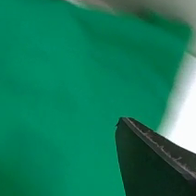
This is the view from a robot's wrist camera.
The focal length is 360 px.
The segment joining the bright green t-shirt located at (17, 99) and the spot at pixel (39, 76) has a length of 2.3 centimeters.
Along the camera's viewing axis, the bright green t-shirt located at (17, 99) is 25.3 centimeters out.
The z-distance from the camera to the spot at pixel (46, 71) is 26.1 centimeters.
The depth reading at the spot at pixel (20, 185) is 24.8 centimeters.
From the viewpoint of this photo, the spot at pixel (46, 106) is 25.9 centimeters away.
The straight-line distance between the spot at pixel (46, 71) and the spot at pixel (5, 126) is 4.9 centimeters.
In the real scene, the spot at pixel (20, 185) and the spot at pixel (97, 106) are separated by 7.9 centimeters, point to point.
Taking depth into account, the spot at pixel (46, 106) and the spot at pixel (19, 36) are 5.6 centimeters apart.
